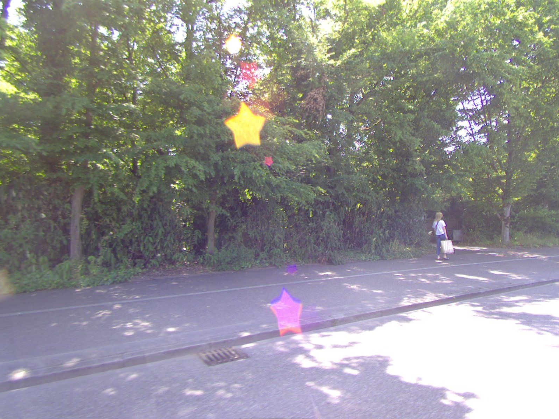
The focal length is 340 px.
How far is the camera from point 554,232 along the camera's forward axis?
62.6 ft

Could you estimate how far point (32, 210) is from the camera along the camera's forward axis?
829cm

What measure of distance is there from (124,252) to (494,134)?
14689 millimetres

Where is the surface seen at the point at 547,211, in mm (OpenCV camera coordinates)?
(14400, 85, 18480)

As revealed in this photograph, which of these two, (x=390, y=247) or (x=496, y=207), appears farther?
(x=496, y=207)

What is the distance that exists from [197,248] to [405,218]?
8375 mm

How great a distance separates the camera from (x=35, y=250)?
27.8ft

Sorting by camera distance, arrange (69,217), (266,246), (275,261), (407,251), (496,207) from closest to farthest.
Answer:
(69,217), (275,261), (266,246), (407,251), (496,207)

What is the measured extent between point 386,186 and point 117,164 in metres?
10.7

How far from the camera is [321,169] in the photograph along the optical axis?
1383cm

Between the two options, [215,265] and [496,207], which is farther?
[496,207]

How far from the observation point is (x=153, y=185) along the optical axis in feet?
24.7

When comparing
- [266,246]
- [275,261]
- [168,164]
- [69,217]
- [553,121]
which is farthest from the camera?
[553,121]

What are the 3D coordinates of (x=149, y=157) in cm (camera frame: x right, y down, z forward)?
(-300, -115, 791)

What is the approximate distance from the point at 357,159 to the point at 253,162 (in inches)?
253

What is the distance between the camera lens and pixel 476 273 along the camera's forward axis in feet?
29.6

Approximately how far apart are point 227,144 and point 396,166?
8269mm

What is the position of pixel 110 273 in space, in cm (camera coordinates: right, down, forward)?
(-389, 142, 789)

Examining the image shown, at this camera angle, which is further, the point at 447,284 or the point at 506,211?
the point at 506,211

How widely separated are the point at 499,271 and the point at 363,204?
5.83m

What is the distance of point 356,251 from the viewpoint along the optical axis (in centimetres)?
1202

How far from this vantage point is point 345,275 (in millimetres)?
8868

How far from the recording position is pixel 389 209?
1438 centimetres
